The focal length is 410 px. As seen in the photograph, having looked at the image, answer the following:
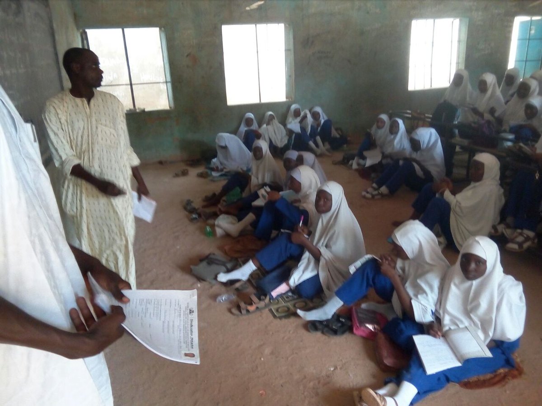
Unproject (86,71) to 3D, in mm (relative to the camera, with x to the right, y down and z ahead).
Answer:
(-955, -679, 2141)

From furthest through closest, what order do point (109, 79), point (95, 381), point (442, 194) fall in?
point (109, 79)
point (442, 194)
point (95, 381)

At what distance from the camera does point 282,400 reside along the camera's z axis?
2.18 metres

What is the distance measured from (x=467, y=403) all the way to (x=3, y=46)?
371 cm

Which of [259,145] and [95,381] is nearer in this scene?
[95,381]

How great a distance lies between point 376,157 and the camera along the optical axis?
19.2ft

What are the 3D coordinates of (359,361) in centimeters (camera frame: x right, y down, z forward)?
(52, 93, 243)

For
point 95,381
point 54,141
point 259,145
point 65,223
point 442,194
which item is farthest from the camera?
point 259,145

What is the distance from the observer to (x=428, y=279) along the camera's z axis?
2420mm

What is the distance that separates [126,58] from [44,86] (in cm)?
289

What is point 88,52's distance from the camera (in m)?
2.13

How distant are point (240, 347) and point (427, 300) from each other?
45.9 inches

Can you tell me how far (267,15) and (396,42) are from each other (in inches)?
101

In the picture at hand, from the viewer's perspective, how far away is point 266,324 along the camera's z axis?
9.17 feet

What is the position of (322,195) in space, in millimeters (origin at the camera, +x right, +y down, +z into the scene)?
(370, -54, 2986)

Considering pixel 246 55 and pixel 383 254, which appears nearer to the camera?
pixel 383 254

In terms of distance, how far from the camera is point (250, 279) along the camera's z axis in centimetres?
335

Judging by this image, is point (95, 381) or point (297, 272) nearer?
point (95, 381)

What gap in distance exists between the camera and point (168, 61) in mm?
6773

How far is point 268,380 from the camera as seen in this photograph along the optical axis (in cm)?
232

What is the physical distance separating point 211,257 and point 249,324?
0.93 metres

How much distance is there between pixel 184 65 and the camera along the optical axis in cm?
687

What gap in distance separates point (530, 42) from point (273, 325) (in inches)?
354
